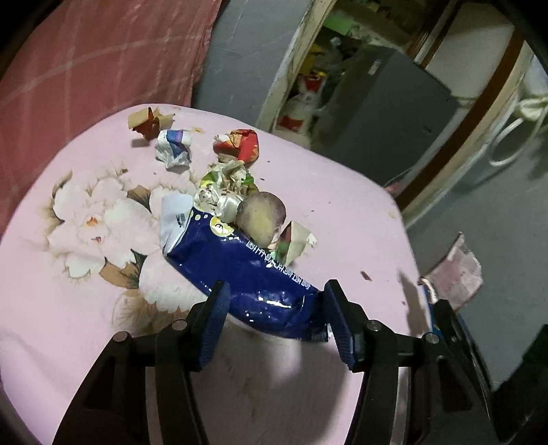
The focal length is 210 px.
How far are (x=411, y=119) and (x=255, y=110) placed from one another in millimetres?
786

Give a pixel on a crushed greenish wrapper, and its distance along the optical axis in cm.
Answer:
[228,176], 16.5 cm

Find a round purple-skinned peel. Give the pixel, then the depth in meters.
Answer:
(262,219), 0.144 meters

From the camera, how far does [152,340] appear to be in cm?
6.6

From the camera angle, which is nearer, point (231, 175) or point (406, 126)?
point (231, 175)

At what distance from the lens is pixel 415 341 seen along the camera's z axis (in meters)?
0.06

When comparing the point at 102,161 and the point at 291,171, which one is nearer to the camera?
the point at 102,161

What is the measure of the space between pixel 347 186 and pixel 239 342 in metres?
0.23

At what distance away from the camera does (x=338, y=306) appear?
0.09 metres

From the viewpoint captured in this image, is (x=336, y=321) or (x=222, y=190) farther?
(x=222, y=190)

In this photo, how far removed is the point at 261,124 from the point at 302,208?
0.51 m

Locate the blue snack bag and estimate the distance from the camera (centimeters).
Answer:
(240, 267), 11.6 centimeters

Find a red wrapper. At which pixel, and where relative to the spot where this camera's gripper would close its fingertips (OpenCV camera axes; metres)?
(241, 144), offset (-0.034, -0.124, 0.074)

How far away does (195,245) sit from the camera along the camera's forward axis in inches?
4.60

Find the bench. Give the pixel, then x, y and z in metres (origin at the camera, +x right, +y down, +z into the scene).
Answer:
(343, 212), at (0.074, -0.019, 0.221)

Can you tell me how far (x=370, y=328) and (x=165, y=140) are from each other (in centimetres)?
20.0

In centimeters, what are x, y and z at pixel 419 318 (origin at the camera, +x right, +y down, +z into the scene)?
(15.0, 9.2, 16.5)

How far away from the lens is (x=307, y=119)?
4.503 ft

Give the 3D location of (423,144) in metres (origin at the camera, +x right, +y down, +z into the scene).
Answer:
(0.804, -0.463, 0.860)

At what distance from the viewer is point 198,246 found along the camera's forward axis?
0.12m

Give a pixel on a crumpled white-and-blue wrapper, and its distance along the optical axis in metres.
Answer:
(175, 147), 0.164 metres

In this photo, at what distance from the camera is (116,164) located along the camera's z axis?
0.480ft

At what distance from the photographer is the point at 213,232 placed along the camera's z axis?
0.386 ft
